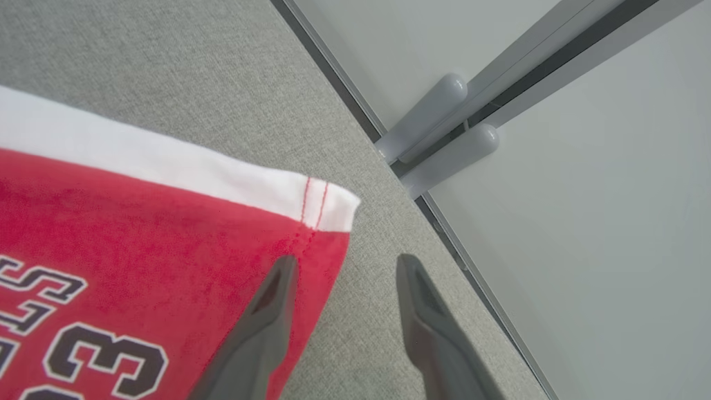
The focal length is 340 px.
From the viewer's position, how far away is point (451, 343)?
0.076m

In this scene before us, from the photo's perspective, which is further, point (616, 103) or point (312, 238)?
point (616, 103)

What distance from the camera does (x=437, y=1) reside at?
43.3 cm

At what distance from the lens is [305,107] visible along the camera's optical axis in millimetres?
201

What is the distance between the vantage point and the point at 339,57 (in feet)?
1.898

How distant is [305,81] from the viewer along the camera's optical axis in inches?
8.28

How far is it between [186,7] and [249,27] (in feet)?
0.112

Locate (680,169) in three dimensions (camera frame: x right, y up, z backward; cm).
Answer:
(30.9, 2.9, -33.2)

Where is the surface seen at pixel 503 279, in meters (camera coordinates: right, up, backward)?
(0.242, -0.131, -0.558)

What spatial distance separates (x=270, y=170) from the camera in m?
0.162

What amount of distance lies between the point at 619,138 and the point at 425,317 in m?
0.383

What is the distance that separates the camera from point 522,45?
389 mm

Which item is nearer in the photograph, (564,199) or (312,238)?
(312,238)

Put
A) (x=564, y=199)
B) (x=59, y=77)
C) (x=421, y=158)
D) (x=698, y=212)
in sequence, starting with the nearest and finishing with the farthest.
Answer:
(x=59, y=77), (x=698, y=212), (x=564, y=199), (x=421, y=158)

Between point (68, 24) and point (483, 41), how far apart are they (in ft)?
1.300

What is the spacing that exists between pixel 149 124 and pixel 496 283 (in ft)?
1.836

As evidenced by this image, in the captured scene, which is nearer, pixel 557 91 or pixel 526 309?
pixel 557 91

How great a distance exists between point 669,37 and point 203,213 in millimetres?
392

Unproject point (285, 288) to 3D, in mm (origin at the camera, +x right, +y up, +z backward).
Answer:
(-20, -25, -93)

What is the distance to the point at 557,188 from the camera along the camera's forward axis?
43.0cm

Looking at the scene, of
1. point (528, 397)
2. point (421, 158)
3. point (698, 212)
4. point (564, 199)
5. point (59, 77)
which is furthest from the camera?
point (421, 158)

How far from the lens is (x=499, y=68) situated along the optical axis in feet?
1.373

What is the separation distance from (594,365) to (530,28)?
0.481 meters
